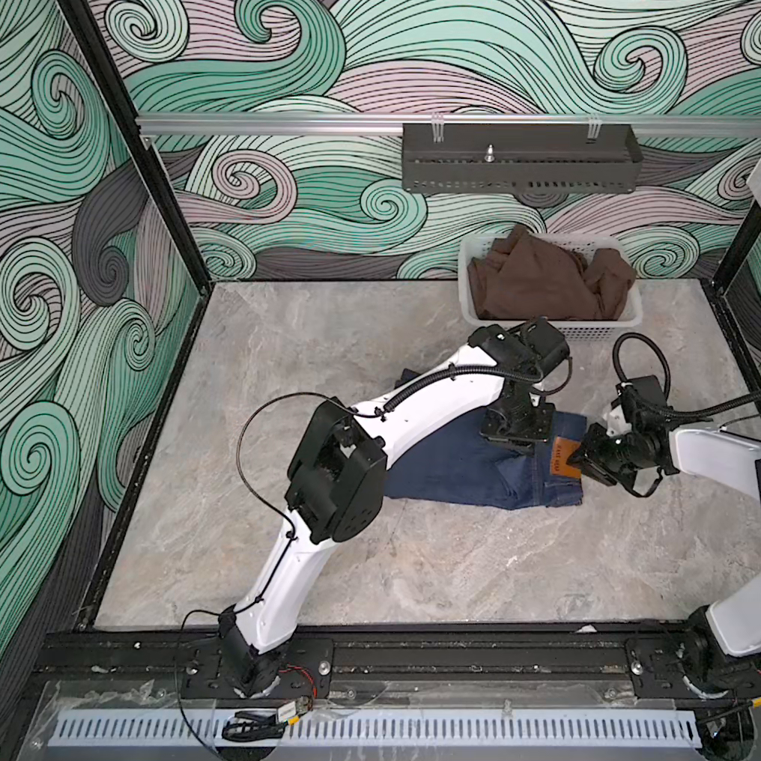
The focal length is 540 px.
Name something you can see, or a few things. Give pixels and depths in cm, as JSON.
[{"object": "white slotted cable duct", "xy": [629, 728], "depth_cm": 71.1}, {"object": "black base rail", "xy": [339, 664], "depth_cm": 75.5}, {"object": "brown trousers", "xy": [523, 275], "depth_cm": 113.5}]
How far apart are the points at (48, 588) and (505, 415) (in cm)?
70.1
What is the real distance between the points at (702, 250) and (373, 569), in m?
0.979
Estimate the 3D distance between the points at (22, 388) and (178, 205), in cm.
50.8
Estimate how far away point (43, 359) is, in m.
0.786
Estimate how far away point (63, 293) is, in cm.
82.4
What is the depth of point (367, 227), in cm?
118.4
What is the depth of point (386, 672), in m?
0.755
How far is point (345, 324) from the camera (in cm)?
117.5
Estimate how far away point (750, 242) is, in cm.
117.9
